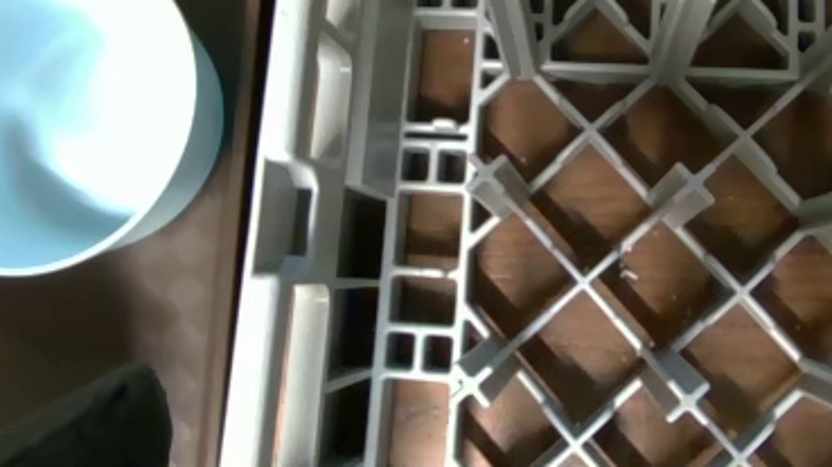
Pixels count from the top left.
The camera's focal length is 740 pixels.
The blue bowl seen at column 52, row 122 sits two hundred eighty-two millimetres from the gripper's fingertips.
